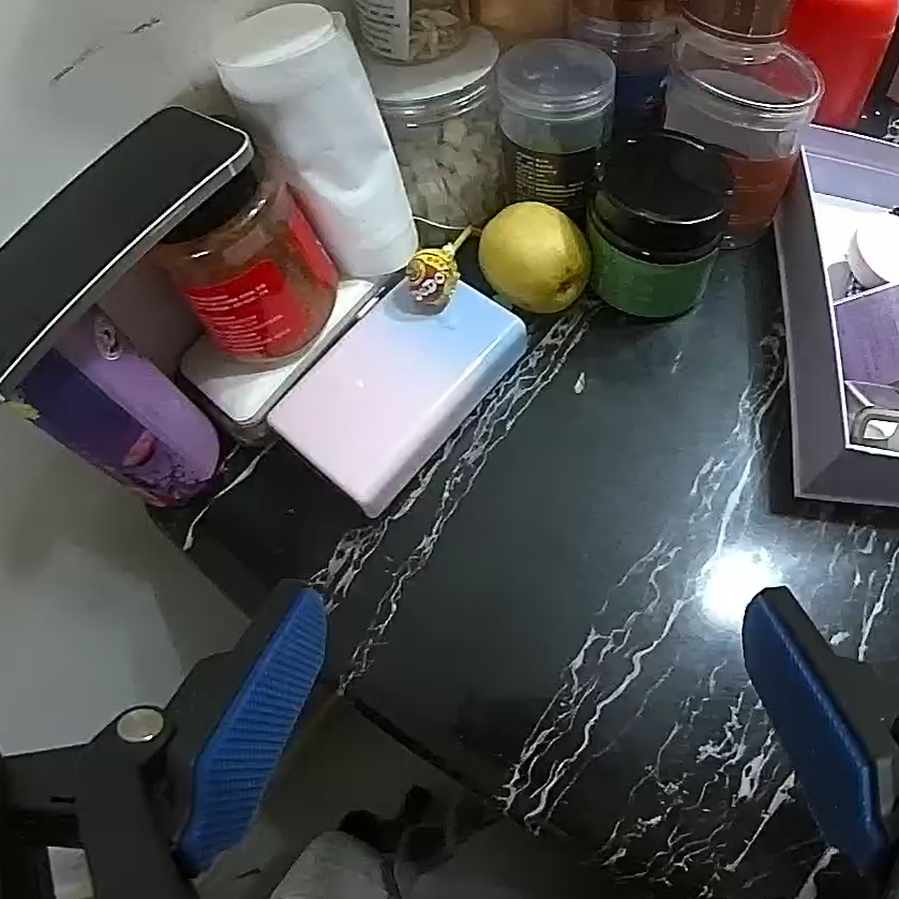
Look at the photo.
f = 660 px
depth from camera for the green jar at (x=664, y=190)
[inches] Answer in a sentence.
The camera is 11.5 in from the green jar at (x=664, y=190).
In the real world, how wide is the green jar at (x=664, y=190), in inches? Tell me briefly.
Approximately 2.6 in.
